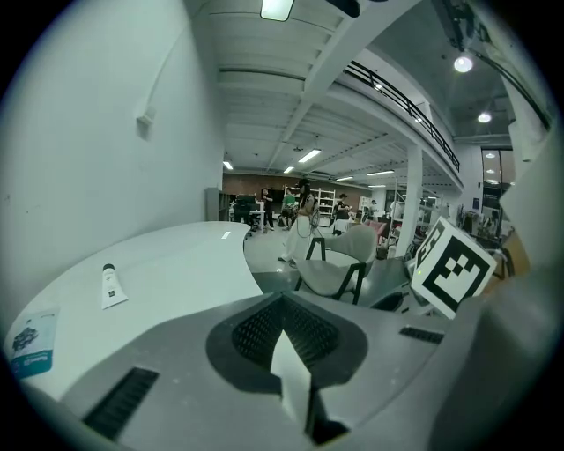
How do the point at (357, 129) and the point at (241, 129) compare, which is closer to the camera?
The point at (357, 129)
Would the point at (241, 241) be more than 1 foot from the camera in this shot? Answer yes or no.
Yes
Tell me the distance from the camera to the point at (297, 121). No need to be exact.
7 feet
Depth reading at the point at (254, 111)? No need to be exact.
7 feet
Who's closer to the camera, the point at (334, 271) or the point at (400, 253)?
The point at (334, 271)
